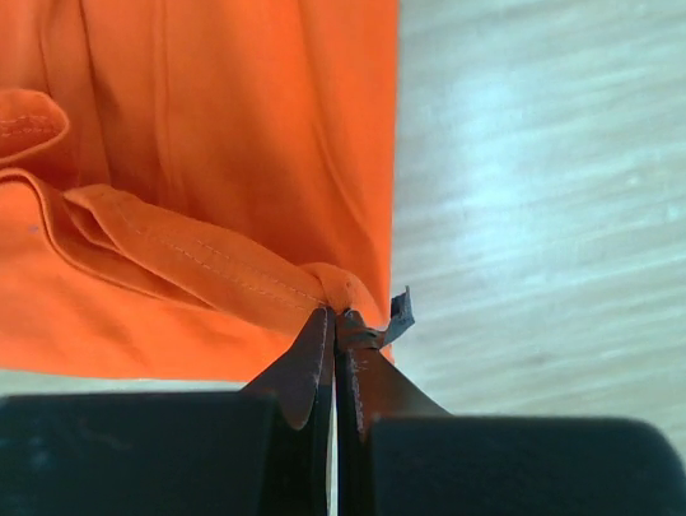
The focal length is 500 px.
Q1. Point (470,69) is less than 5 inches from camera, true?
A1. No.

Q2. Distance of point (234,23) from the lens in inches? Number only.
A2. 7.8

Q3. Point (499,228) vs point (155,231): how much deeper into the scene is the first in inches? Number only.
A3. 2.3

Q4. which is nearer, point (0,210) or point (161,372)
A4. point (0,210)

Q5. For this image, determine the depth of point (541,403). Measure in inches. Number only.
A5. 10.4

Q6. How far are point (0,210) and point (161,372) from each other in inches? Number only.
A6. 3.4

